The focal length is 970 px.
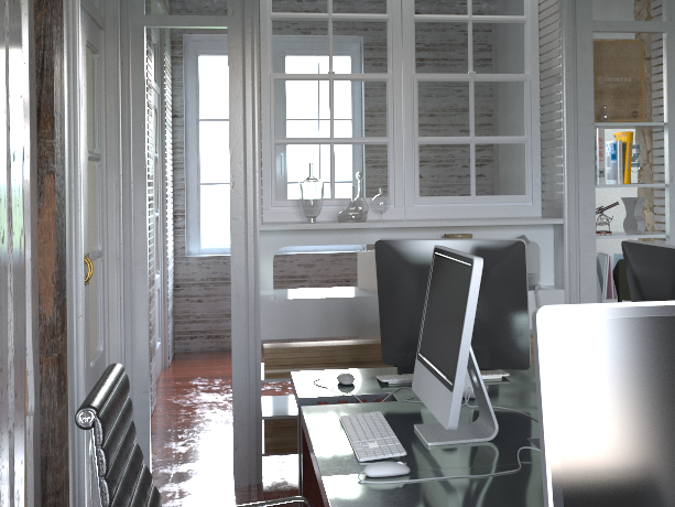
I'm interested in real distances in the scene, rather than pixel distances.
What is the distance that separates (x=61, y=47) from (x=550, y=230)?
278 centimetres

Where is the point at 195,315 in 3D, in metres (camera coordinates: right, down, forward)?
(-1.19, 0.52, 8.36)

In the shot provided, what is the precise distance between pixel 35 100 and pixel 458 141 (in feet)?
8.61

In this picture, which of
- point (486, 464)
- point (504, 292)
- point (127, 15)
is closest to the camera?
point (486, 464)

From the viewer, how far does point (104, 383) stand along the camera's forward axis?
6.30ft

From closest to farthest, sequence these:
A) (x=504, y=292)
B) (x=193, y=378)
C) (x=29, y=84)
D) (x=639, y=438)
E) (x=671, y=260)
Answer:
(x=639, y=438), (x=671, y=260), (x=29, y=84), (x=504, y=292), (x=193, y=378)

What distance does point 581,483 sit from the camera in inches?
54.7

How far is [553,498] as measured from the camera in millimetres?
1383

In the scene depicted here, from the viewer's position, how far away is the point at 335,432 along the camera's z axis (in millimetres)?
2651

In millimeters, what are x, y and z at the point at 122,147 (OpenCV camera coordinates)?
(-979, -488, 4494)

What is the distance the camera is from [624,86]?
16.0 ft

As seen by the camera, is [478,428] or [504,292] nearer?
[478,428]

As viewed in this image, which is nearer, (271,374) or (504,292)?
(504,292)

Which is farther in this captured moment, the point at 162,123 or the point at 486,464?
the point at 162,123

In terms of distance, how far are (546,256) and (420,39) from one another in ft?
4.25

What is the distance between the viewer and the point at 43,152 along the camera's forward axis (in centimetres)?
292

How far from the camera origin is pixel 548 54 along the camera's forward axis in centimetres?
487

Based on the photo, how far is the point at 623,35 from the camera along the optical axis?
5666 mm

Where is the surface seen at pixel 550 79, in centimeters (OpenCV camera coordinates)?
(108, -88, 487)

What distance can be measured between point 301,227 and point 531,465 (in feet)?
8.15

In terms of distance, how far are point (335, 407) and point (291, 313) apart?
173 centimetres

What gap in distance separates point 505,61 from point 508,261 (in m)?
2.32

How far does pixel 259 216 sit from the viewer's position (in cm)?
460
